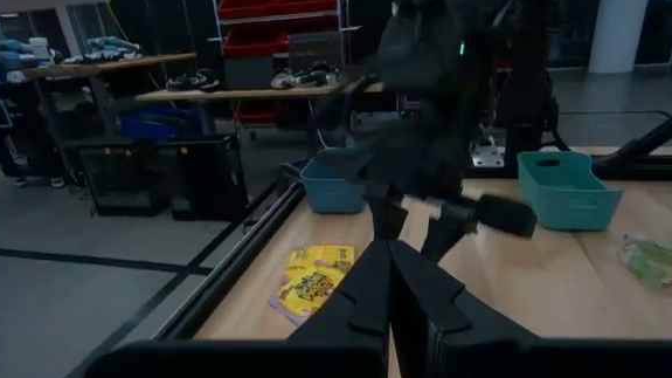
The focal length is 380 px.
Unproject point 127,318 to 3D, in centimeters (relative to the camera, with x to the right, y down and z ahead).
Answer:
(-90.7, 56.7, 166.0)

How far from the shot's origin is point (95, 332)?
1.601 m

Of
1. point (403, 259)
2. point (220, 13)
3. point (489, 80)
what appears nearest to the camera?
point (403, 259)

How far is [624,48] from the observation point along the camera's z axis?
451.2 cm

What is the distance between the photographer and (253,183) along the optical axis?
9.520 feet

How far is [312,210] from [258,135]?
3.758 meters

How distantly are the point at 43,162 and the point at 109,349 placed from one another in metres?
2.633

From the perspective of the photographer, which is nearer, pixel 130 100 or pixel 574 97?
pixel 130 100

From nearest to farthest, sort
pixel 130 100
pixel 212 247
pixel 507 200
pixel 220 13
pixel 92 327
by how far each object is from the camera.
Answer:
1. pixel 507 200
2. pixel 92 327
3. pixel 212 247
4. pixel 130 100
5. pixel 220 13

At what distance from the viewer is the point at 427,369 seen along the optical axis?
0.220 feet

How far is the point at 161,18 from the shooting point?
4.029 m

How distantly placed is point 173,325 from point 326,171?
35.9 cm

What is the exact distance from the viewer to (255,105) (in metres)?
3.637

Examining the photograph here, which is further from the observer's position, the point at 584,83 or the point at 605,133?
the point at 584,83

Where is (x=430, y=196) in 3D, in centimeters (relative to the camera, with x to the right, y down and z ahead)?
(8.0, 0.6, 31.6)

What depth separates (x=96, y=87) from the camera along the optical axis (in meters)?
2.972

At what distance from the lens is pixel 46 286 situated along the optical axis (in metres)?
1.968

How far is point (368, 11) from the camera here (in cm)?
327.9

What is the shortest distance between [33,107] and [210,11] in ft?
5.920

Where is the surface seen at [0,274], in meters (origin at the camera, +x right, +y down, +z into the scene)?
(-1.833, 0.467, 2.102)

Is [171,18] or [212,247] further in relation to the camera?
[171,18]

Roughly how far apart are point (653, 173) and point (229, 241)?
2.025m

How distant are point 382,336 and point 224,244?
7.421ft
